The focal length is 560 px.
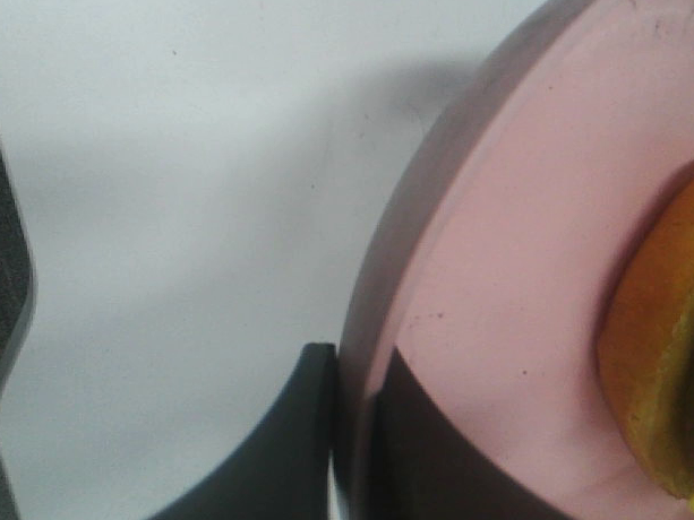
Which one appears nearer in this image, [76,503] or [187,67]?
[187,67]

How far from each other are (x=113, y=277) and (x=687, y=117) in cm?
18.0

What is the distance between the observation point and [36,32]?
6.63 inches

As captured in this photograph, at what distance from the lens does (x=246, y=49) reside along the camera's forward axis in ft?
0.666

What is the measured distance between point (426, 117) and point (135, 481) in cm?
19.6

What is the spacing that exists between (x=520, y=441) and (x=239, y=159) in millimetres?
139

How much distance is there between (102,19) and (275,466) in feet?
0.525

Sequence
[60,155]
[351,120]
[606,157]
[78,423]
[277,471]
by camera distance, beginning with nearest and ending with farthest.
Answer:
[277,471]
[606,157]
[60,155]
[78,423]
[351,120]

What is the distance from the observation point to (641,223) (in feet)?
0.447

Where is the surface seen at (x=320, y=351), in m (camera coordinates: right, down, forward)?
(-0.005, 0.018, 0.111)

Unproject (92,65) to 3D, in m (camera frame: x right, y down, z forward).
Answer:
(-0.081, -0.062, 0.179)

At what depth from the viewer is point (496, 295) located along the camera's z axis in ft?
0.396

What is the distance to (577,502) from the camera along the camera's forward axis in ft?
0.493

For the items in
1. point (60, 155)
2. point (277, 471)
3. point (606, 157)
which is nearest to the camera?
point (277, 471)

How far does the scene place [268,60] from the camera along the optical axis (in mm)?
208

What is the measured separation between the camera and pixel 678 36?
0.114 m

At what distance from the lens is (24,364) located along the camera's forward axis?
0.195 metres

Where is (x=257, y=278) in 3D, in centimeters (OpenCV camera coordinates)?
(-3.7, 0.8, 23.3)

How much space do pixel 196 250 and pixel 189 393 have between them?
0.060 m

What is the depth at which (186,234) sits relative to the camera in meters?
0.212

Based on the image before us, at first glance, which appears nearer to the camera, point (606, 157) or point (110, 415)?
point (606, 157)

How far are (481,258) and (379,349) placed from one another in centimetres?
3.6

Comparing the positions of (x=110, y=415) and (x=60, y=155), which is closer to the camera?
(x=60, y=155)
